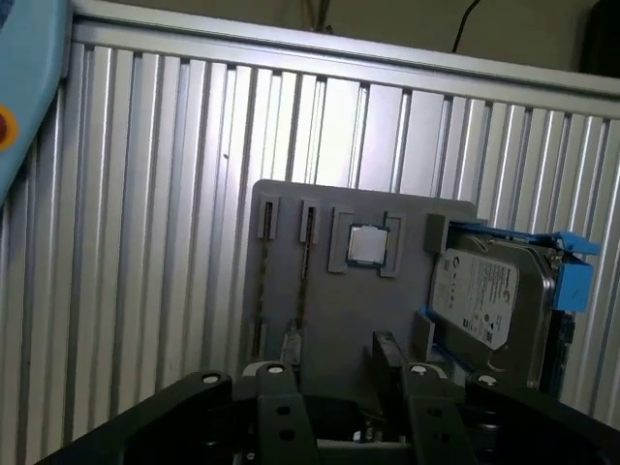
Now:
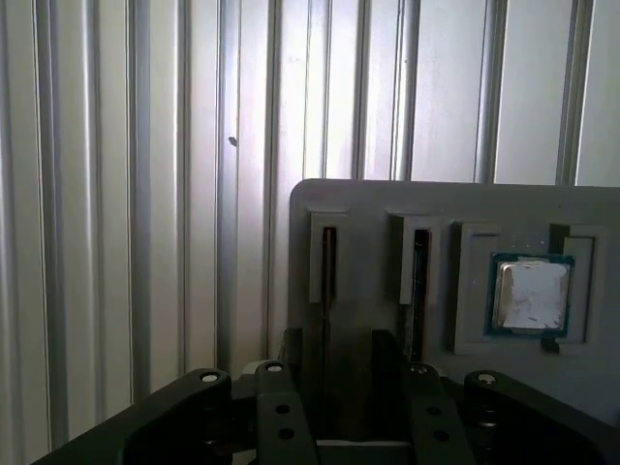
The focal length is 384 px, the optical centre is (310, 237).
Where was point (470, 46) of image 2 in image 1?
[349, 119]
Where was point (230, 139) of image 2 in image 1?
[224, 154]
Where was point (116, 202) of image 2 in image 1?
[162, 183]
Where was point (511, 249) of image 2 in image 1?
[360, 221]
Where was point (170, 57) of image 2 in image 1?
[197, 111]
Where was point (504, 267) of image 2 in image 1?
[353, 230]
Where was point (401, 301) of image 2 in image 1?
[301, 241]
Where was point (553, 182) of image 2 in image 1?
[387, 190]
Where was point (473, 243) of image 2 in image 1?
[340, 217]
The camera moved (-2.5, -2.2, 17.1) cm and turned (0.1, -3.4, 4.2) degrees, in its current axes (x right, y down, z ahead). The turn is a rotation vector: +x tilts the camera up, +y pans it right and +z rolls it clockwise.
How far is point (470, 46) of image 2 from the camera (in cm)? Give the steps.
In image 1: (349, 119)
Lens distortion: small
Without the rotation = (349, 119) rotated by (-0.1, 3.4, -4.2) degrees = (363, 115)
Shift in x = 363 - 470 = -107 px
Pixels from centre = 363 - 310 = 53 px
Depth = (focal length * move right - pixels from centre * move ahead) / shift = (384 * (-2.5) - 53 * 17.1) / (-107) = (-960 - 906.3) / (-107) = -1866.3 / (-107) = 17.4 cm
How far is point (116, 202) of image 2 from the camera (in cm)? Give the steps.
In image 1: (162, 183)
Lens distortion: small
Without the rotation = (162, 183) rotated by (-0.1, 3.4, -4.2) degrees = (184, 195)
Shift in x = 184 - 116 = 68 px
Pixels from centre = 184 - 310 = -126 px
Depth = (focal length * move right - pixels from centre * move ahead) / shift = (384 * (-2.5) - (-126) * 17.1) / 68 = (-960 - (-2154.6)) / 68 = 1194.6 / 68 = 17.6 cm
